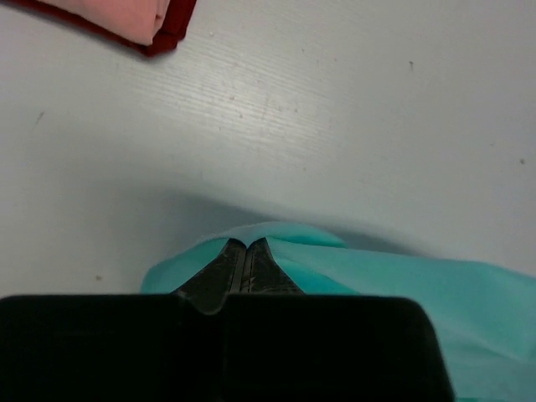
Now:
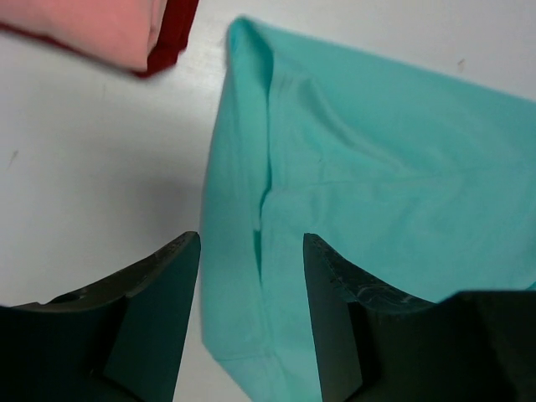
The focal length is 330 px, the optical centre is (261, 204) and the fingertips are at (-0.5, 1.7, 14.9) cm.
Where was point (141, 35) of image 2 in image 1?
[149, 15]
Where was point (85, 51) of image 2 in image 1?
[106, 27]
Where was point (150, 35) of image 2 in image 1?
[156, 20]
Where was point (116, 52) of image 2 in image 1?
[129, 29]
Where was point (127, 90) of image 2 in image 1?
[134, 67]
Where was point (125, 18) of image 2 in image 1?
[138, 3]
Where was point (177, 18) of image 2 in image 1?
[178, 12]
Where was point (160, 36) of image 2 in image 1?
[164, 24]
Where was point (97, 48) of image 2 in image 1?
[114, 25]
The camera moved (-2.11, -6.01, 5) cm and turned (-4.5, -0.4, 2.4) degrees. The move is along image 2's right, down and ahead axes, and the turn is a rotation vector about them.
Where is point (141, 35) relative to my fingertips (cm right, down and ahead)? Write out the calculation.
In image 1: (149, 15)
Lens distortion: small
Without the rotation = (149, 15) rotated by (4.5, 0.4, -2.4) degrees = (137, -15)
Shift in y = -15 - 35 = -50 px
Pixels from centre = -15 - 204 = -219 px
Depth = (focal length × move down - pixels from centre × move ahead) / shift = (330 × (-6.01) - (-219) × 5) / (-50) = (-1983.3 - (-1095)) / (-50) = -888.3 / (-50) = 17.8 cm
Right of the camera = (x - centre x) × depth / focal length = (141 - 261) × 17.8 / 330 = -6.5 cm
Down from the camera = (y - centre y) × depth / focal length = (35 - 204) × 17.8 / 330 = -9.1 cm
Offset = (right, down, depth) - fingertips = (-6.5, -9.1, 17.8) - (-0.5, 1.7, 14.9) = (-6.0, -10.8, 2.9) cm
Is that point where the fingertips would close? no
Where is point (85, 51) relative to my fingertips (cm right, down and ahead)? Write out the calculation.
In image 1: (106, 27)
Lens distortion: small
Without the rotation = (106, 27) rotated by (4.5, 0.4, -2.4) degrees = (94, 0)
Shift in y = 0 - 51 = -51 px
Pixels from centre = 0 - 204 = -204 px
Depth = (focal length × move down - pixels from centre × move ahead) / shift = (330 × (-6.01) - (-204) × 5) / (-51) = (-1983.3 - (-1020)) / (-51) = -963.3 / (-51) = 18.9 cm
Right of the camera ≈ -10.3 cm
Down from the camera ≈ -8.8 cm
Offset = (right, down, depth) - fingertips = (-10.3, -8.8, 18.9) - (-0.5, 1.7, 14.9) = (-9.8, -10.5, 4.0) cm
Is that point where the fingertips would close? no
